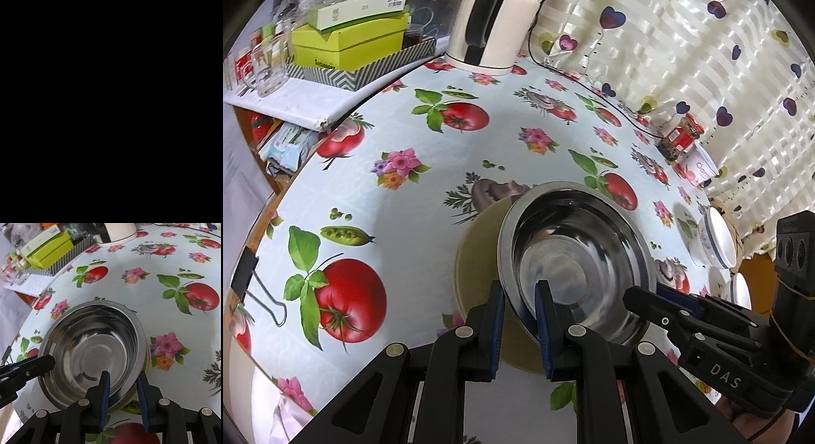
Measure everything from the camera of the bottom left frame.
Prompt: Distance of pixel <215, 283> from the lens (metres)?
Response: about 0.201 metres

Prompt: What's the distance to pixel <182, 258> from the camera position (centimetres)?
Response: about 26.3 centimetres

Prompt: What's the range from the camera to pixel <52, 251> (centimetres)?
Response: about 40.9 centimetres

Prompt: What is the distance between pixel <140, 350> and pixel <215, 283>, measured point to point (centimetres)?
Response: about 22.0 centimetres

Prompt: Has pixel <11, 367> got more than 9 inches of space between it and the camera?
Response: nope

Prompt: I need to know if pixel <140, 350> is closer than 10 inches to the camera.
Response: yep

